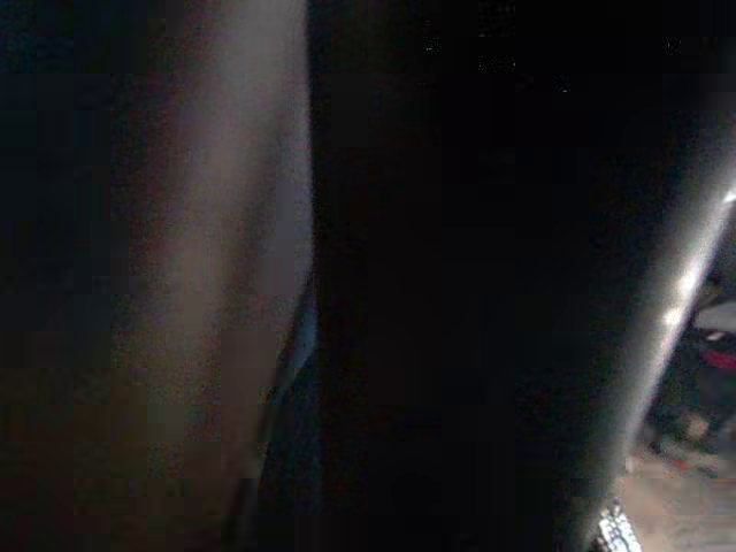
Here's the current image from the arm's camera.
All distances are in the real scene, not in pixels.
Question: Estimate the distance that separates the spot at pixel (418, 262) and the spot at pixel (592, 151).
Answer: ~4.6 centimetres

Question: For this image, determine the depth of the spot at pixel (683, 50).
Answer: ~8.9 centimetres

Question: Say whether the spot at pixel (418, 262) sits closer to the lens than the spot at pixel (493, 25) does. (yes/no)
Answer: no

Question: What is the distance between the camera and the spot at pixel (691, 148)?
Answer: ~9.6 centimetres

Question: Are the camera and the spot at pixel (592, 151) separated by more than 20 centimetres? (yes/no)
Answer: no

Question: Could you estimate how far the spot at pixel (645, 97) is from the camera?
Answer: ~9.3 centimetres

